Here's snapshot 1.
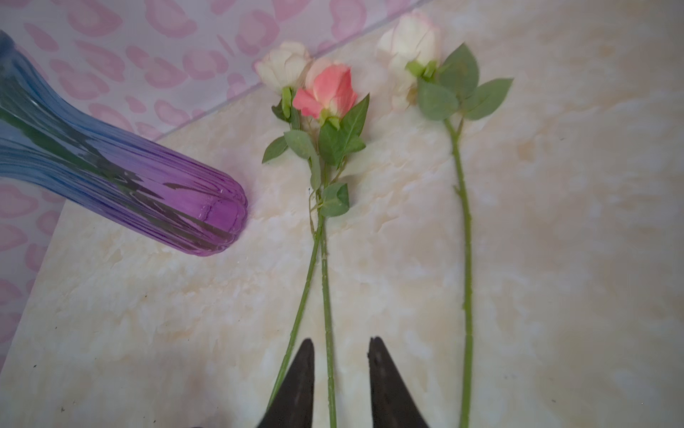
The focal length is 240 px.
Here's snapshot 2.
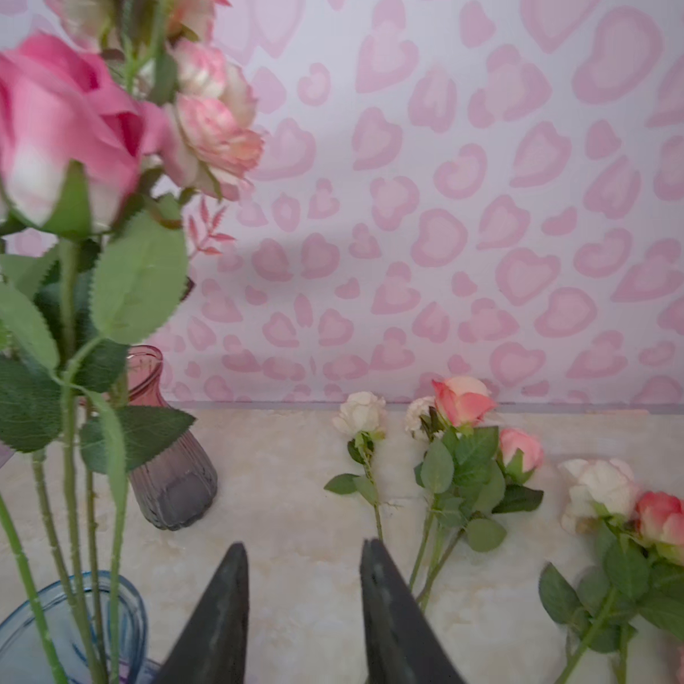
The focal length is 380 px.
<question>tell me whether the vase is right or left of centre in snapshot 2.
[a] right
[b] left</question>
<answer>[b] left</answer>
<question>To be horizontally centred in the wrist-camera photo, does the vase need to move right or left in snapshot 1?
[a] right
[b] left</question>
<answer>[a] right</answer>
